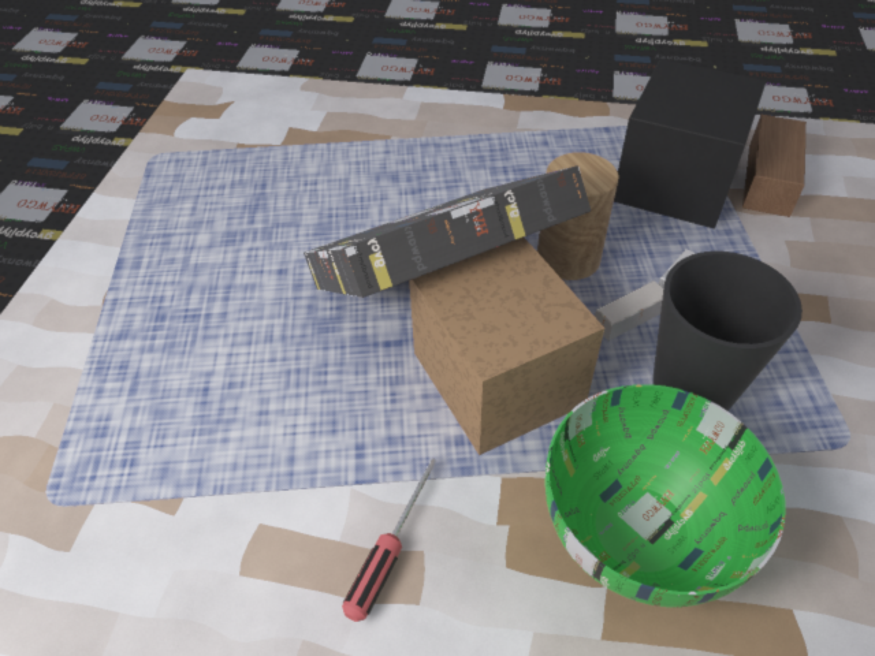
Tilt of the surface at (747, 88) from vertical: 90°
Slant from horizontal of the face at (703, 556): 38°
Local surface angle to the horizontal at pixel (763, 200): 90°
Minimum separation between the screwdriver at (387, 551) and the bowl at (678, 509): 3 inches
